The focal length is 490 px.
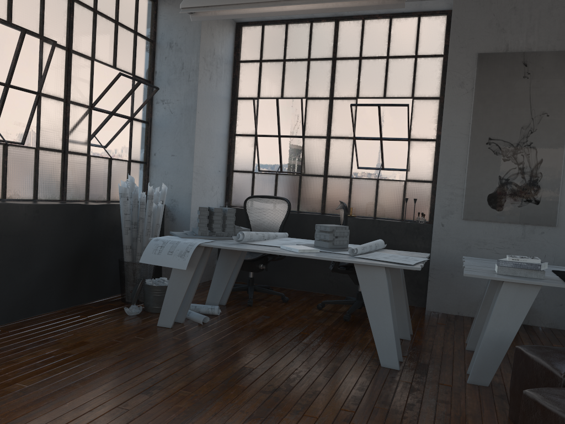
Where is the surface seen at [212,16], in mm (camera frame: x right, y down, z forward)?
(-610, -1808, 4238)

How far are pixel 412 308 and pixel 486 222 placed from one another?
1156 millimetres

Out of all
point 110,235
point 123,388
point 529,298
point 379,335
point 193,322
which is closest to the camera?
point 123,388

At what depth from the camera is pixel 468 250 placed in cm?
493

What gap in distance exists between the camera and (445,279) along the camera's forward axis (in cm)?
502

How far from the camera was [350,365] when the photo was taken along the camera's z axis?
326 centimetres

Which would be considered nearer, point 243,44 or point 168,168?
point 168,168

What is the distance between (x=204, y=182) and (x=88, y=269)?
1.73m

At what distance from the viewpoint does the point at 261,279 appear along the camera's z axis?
5.89m

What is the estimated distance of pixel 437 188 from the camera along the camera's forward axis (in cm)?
501

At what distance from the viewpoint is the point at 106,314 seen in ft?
13.5

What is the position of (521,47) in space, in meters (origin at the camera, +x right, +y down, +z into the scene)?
(2.30, -1.71, 4.70)

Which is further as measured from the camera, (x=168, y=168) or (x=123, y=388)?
(x=168, y=168)

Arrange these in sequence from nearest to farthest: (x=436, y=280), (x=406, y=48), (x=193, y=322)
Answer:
(x=193, y=322)
(x=436, y=280)
(x=406, y=48)

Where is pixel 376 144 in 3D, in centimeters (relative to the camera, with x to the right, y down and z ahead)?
(107, -92, 559)

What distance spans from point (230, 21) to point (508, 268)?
174 inches

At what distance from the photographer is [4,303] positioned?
3.63 metres

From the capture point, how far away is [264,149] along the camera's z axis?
19.9 ft

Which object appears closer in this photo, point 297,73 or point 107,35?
point 107,35

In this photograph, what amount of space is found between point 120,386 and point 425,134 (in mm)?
4079

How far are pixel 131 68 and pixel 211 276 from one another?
99.9 inches

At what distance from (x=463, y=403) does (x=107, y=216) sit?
3432 mm

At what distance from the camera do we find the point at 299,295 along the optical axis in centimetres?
542
